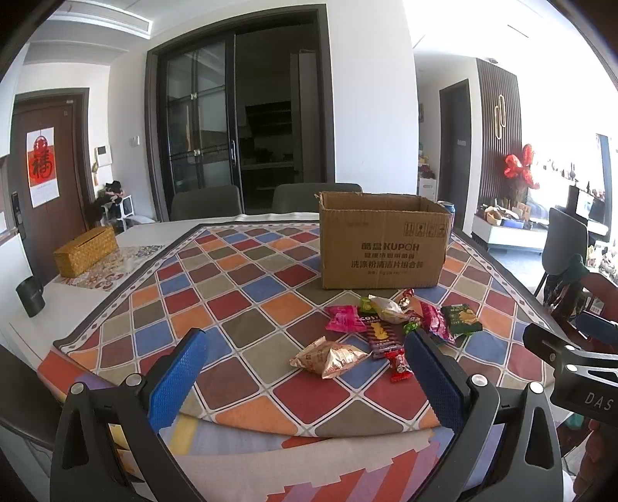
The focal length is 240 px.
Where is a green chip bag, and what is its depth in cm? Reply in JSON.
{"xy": [460, 318], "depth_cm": 28.8}
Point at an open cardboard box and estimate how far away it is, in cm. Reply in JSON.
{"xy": [382, 243], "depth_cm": 38.1}
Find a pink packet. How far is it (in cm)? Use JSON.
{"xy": [343, 318], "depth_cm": 32.4}
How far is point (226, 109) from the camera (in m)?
1.473
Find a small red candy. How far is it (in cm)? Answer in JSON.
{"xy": [398, 366], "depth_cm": 25.3}
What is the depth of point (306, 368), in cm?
27.4
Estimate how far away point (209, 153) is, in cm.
166.9
